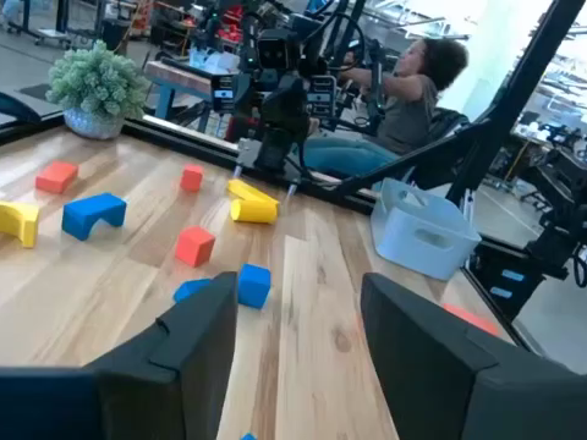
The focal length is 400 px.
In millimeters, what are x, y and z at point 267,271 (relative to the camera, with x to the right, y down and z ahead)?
(-28, 54, 408)

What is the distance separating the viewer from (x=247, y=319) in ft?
1.240

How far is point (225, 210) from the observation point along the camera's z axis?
1.905ft

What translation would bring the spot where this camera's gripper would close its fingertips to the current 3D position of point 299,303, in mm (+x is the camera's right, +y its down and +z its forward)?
(2, 71, 322)

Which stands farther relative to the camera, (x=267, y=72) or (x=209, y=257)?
(x=267, y=72)

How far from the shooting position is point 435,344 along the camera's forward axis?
0.072 meters

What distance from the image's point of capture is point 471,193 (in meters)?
0.772

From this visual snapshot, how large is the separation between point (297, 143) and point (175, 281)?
0.426 metres

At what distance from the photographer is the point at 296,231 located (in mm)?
600

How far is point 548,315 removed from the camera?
275.6cm

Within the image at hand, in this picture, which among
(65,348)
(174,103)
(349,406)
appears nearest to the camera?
(65,348)

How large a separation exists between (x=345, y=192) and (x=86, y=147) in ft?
1.517

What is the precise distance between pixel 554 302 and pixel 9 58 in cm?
536.5

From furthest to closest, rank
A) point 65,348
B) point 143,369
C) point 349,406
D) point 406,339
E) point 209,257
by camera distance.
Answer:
1. point 209,257
2. point 349,406
3. point 65,348
4. point 406,339
5. point 143,369

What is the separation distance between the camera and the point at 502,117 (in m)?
0.717

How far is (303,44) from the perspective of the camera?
2.071 feet

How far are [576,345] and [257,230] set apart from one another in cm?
274.8

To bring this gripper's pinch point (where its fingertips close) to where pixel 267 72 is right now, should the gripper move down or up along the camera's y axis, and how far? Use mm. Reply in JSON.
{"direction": "up", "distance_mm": 249}

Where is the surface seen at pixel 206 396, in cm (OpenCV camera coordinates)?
(-1.6, 3.1, 6.9)

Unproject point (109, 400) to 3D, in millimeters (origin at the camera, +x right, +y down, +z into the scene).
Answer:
(-16, 16, 34)

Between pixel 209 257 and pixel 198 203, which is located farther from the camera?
pixel 198 203

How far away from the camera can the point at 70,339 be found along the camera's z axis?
11.28 inches

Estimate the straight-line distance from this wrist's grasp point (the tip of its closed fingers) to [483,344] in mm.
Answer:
50

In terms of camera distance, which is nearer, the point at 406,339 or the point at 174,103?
the point at 406,339

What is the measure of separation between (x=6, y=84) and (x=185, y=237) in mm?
3711

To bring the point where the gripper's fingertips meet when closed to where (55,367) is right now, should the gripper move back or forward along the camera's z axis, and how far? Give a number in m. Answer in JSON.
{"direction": "forward", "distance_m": 0.152}

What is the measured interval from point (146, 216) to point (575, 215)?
31.27 inches
